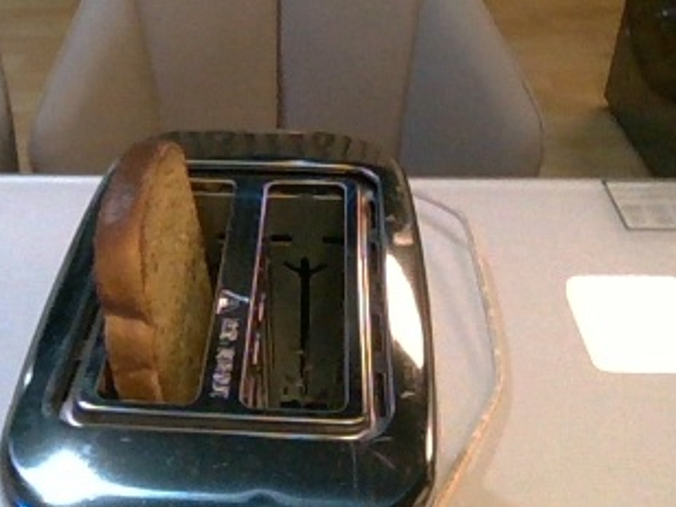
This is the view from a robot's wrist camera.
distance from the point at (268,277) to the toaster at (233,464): 15 cm
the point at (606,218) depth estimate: 75 cm
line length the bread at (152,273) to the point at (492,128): 59 cm
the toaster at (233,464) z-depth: 28 cm
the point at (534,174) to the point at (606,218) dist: 12 cm
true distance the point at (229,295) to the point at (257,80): 61 cm
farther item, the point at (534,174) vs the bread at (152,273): The point at (534,174)
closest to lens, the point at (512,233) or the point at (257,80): The point at (512,233)
